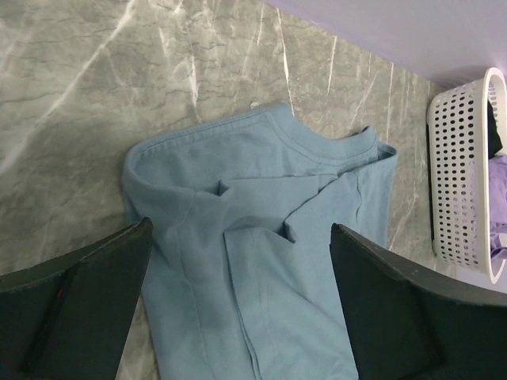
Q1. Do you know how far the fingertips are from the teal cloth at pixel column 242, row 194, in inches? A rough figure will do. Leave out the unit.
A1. 3

